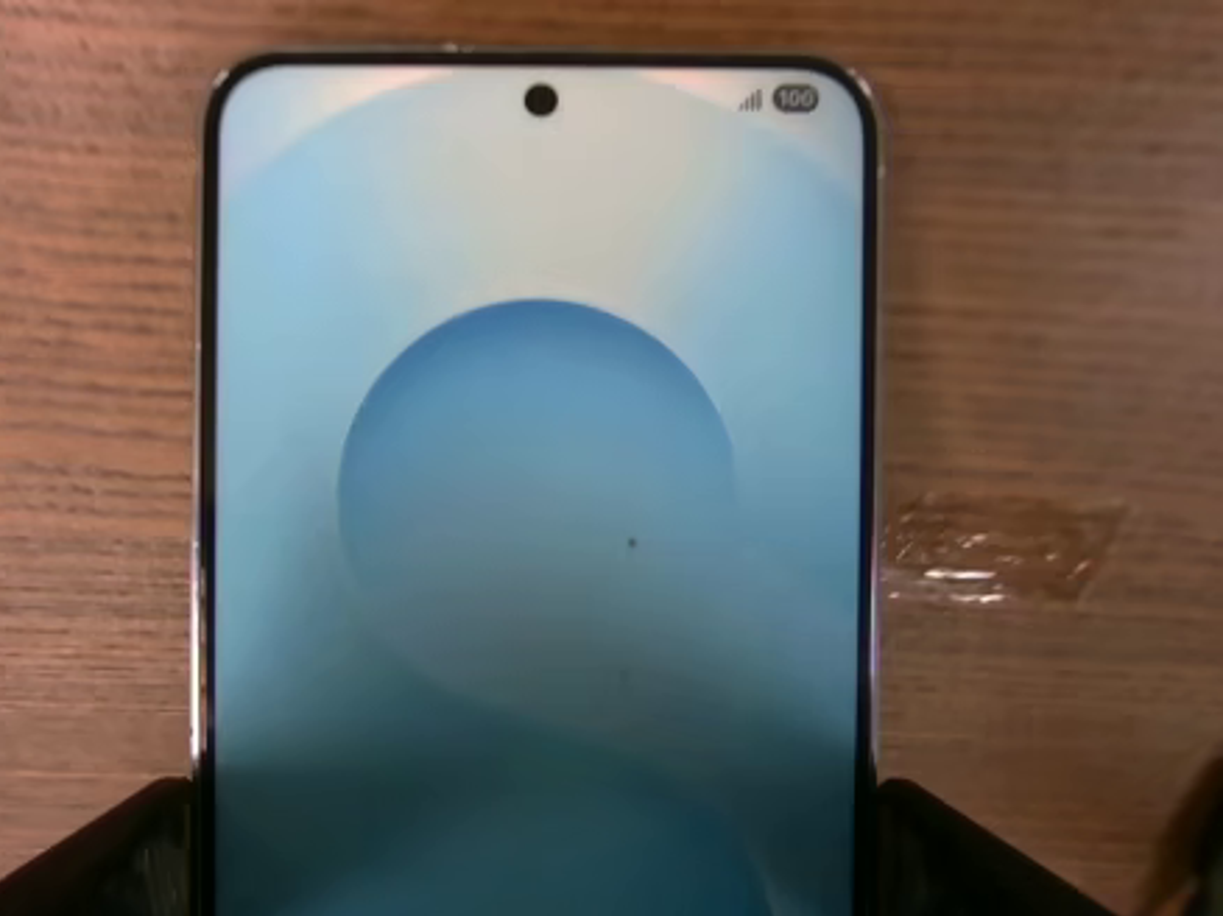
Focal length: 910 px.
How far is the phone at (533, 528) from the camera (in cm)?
9.3
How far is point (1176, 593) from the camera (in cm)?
13.4
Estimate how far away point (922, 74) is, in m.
0.100
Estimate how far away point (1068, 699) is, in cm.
14.3
